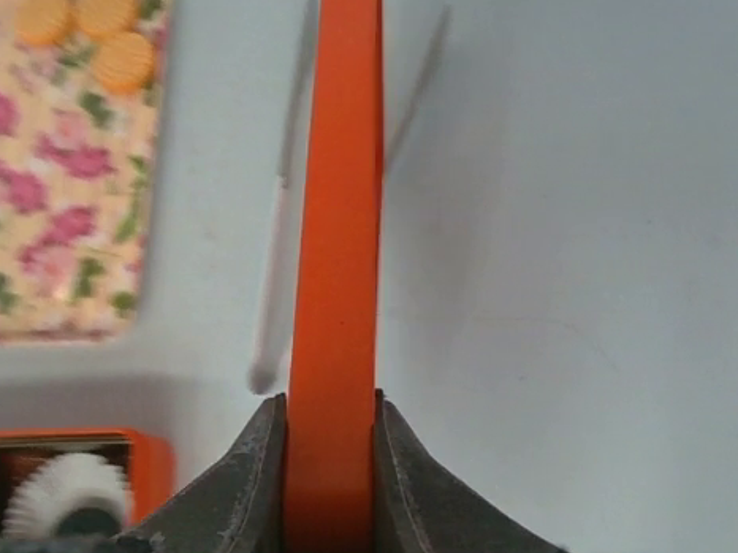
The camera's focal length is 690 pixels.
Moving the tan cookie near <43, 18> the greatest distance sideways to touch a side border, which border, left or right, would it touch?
right
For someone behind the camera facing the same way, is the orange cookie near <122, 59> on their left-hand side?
yes
